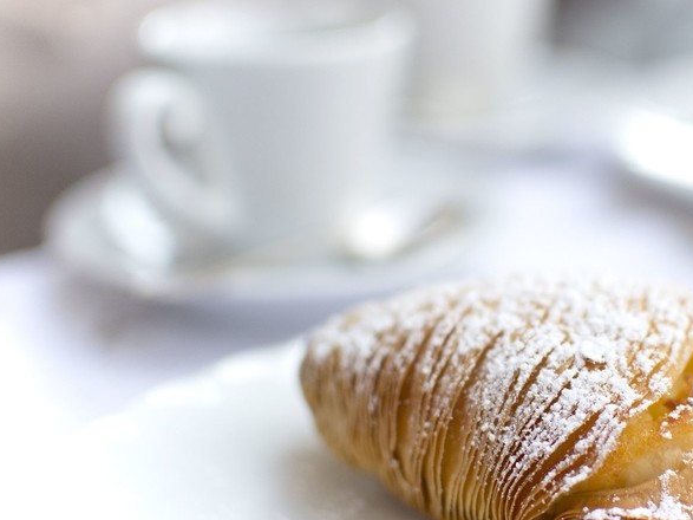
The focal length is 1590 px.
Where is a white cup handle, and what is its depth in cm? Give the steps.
Location: (162, 140)
Opposite edges: (139, 69), (188, 219)
Span in the image = sqrt((188 - 139)^2 + (219 - 69)^2) = 158 px
True span ≈ 4.8 cm
Depth = focal length * true span / span in the image = 1590 * 4.8 / 158 = 48.3 cm
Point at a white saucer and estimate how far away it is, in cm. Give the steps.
Location: (243, 273)
Opposite edges: (48, 241), (445, 270)
Span in the image = sqrt((445 - 48)^2 + (270 - 241)^2) = 398 px
True span ≈ 11.2 cm
Depth = focal length * true span / span in the image = 1590 * 11.2 / 398 = 44.7 cm
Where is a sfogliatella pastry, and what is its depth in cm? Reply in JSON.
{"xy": [577, 426], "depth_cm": 30.3}
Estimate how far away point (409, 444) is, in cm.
32.3
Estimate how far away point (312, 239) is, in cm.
48.1
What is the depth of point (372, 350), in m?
0.336
